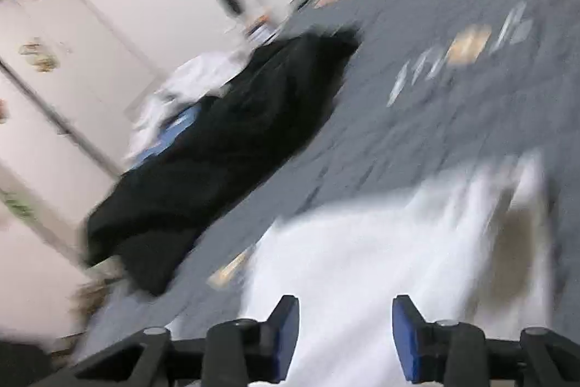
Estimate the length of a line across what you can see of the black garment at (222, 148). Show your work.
Real size ~ 12.9 cm
Endpoints: (194, 122), (258, 183)
Apparent size = sqrt((258 - 194)**2 + (183 - 122)**2) = 88 px
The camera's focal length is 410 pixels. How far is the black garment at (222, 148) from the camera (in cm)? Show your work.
Depth = focal length * real size / apparent size = 410 * 12.9 / 88 = 60.1 cm
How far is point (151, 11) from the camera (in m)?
2.050
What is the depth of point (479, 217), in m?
0.216
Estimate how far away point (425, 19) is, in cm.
62.9
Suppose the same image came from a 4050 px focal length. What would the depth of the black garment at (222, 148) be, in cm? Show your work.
Depth = focal length * real size / apparent size = 4050 * 12.9 / 88 = 593.7 cm
